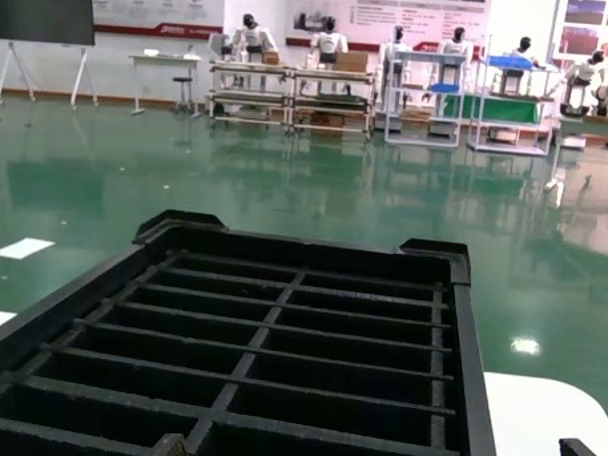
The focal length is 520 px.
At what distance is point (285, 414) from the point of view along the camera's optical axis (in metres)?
0.36

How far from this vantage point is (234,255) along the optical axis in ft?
1.88

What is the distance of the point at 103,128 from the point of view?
5783 mm

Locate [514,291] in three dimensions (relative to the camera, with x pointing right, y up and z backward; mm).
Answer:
(1057, -321, -2555)

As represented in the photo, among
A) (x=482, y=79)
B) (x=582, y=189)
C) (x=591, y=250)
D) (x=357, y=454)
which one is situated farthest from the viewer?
(x=482, y=79)

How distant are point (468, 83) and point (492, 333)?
4.33m

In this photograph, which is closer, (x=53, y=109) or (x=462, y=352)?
(x=462, y=352)

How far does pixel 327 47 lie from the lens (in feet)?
19.25

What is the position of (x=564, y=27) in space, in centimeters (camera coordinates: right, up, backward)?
(299.6, 231.3, -576.2)

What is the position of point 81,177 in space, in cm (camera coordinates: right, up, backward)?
(-166.1, 38.0, -401.9)

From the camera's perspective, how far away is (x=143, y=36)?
674.1cm

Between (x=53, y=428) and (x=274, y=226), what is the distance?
287.1 centimetres

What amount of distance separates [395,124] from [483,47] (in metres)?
1.35

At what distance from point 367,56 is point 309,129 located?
1063 mm

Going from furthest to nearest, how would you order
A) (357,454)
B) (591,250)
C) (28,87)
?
(28,87)
(591,250)
(357,454)

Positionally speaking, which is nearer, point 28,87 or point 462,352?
point 462,352

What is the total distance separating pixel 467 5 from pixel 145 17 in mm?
3957

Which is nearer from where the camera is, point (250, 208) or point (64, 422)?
point (64, 422)

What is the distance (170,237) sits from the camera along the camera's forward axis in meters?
0.57

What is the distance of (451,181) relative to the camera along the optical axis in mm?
4480

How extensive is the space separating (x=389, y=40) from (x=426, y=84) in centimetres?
74.4

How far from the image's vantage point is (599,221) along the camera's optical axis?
3.70m

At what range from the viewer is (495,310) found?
7.740 feet
